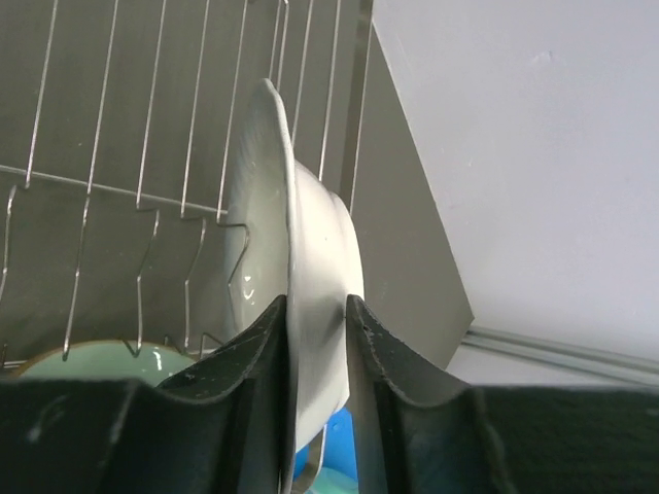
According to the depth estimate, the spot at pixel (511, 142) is 0.46 m from the camera.
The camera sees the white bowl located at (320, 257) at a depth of 0.14 m.
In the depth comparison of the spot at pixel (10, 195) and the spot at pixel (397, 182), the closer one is the spot at pixel (10, 195).
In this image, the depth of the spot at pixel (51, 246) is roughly 0.25 m.
